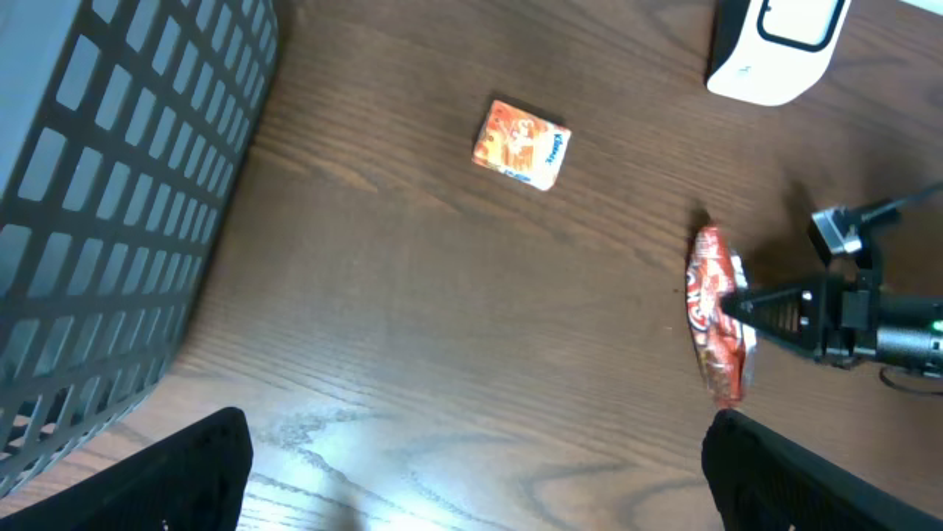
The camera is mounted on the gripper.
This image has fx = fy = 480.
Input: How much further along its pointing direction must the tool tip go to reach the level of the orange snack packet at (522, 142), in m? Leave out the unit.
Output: 0.351
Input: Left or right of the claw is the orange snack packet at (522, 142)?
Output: right
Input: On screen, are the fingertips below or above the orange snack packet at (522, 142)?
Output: below
